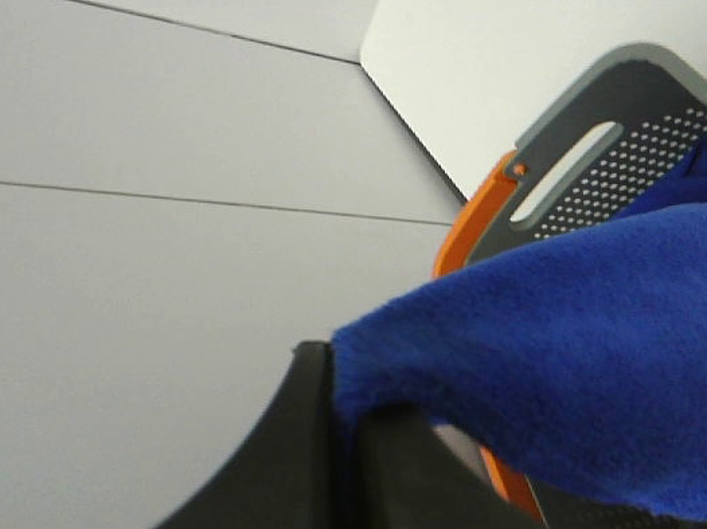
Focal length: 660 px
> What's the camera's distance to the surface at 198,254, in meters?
0.564
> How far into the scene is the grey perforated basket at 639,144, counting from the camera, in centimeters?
48.1
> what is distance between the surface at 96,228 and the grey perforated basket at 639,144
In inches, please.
16.6
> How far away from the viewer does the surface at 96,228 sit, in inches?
21.1
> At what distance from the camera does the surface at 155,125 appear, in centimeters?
68.7
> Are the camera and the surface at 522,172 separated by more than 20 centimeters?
Yes
